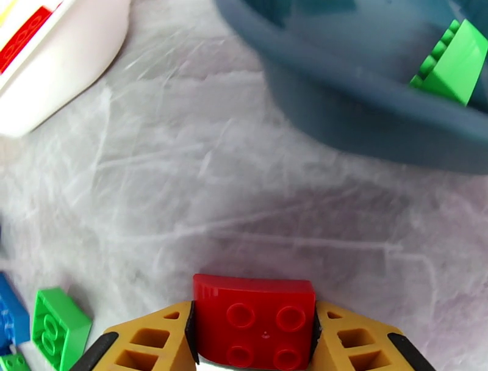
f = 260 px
(1) What direction should the gripper shift laterally to get farther from the teal tray at (366, 122)? Answer in JSON.
Solution: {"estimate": "left"}
(2) In the photo, is the teal tray at (366, 122) further right or further left than the white tray at (55, 67)? Answer in JSON.
Solution: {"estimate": "right"}
(3) Looking at this image, is the teal tray at (366, 122) placed to the right or the left of the red lego at (254, 305)? Answer in JSON.
Solution: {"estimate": "right"}
(4) In comparison to the teal tray at (366, 122), how is the white tray at (55, 67) placed relative to the camera: closer or farther? Answer in JSON.
Solution: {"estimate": "farther"}
(5) Should the white tray at (55, 67) go down or up in the frame in order to reach the red lego at (254, 305)? Answer in JSON.
Solution: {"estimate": "down"}
